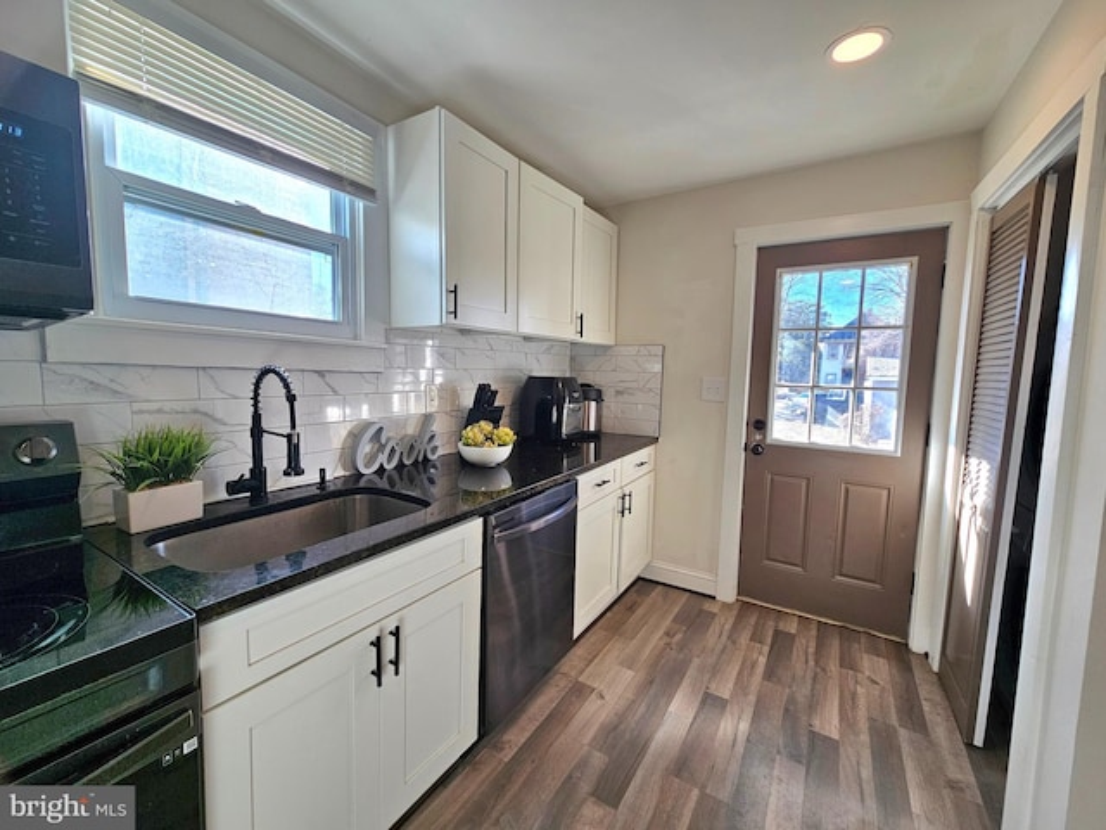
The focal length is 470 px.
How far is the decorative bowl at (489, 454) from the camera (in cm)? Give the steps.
Edges: (457, 451), (511, 453)
Real size: about 21.7 cm
Size in the image = sqrt((511 - 457)^2 + (453 - 451)^2) = 54 px
Depth = focal length * real size / size in the image = 470 * 21.7 / 54 = 188.9 cm
